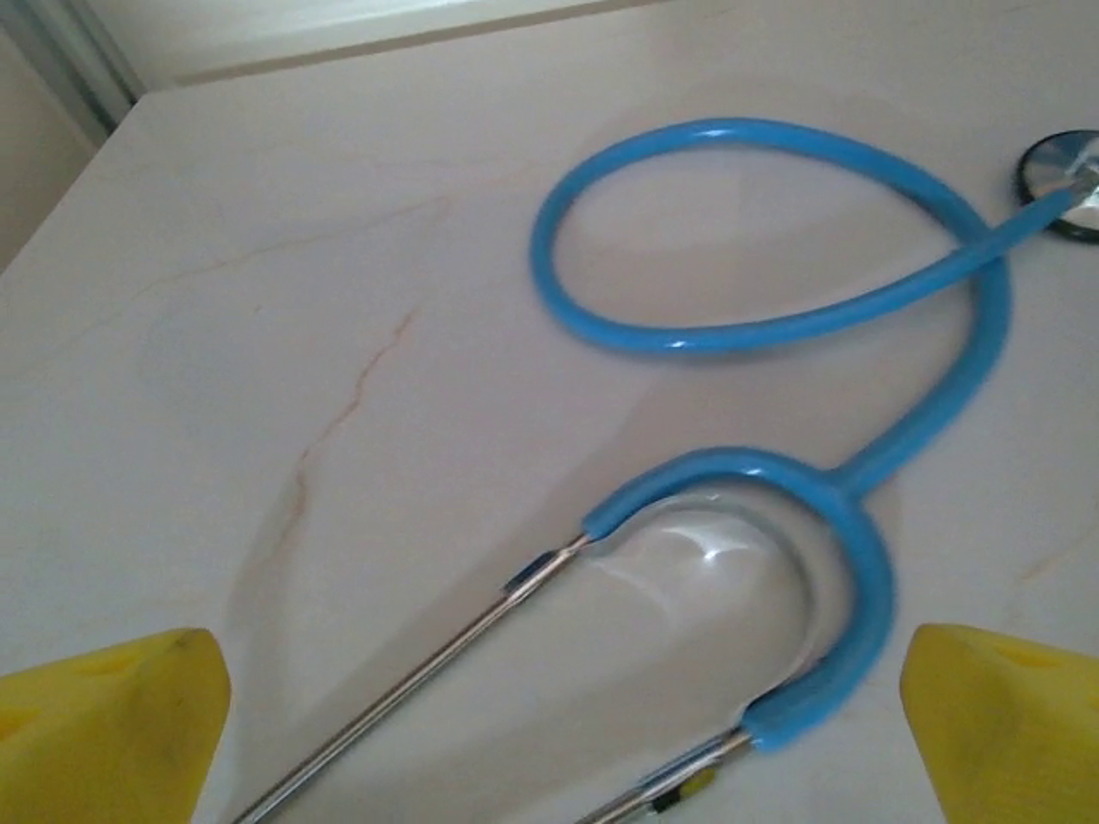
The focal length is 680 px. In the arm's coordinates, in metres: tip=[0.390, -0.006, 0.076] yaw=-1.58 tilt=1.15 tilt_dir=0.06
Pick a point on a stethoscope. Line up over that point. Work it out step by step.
Stethoscope: at (1058, 170)
Going straight down, the gripper lands at: (606, 766)
Gap right in the picture ≈ 0.154 m
Gap up in the picture ≈ 0.161 m
Picture right, in the arm's axes = (cos(yaw), sin(yaw)) = (cos(-1.58), sin(-1.58)) = (-0.009, -1.000)
Picture up, in the arm's axes = (-sin(yaw), cos(yaw)) = (1.000, -0.009)
Move = gap right × picture right + gap up × picture up = 0.154 × (-0.009, -1.000) + 0.161 × (1.000, -0.009) = (0.160, -0.155) m
New position = tip + move = (0.390, -0.006) + (0.160, -0.155) = (0.550, -0.161) m
Length of the move = √(0.160² + (-0.155)²) = 0.223 m
Lined up to begin with (within 0.02 m)? 0.223 ≥ 0.02, so no
